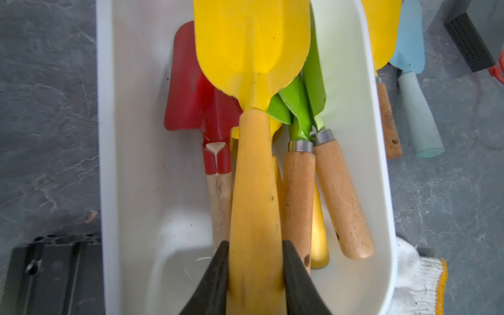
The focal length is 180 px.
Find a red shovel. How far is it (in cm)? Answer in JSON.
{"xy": [200, 107], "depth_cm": 12.1}
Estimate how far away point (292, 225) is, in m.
0.112
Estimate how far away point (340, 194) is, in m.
0.125
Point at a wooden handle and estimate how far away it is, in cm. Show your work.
Pixel: (338, 190)
Endpoints: (327, 206), (357, 196)
Size in the image = √((357 − 327)² + (206 − 196)²) = 32 px
Physical size ≈ 2.2 cm
Depth = focal length × physical size / size in the image = 180 × 2.2 / 32 = 12.4 cm
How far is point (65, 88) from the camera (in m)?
0.122
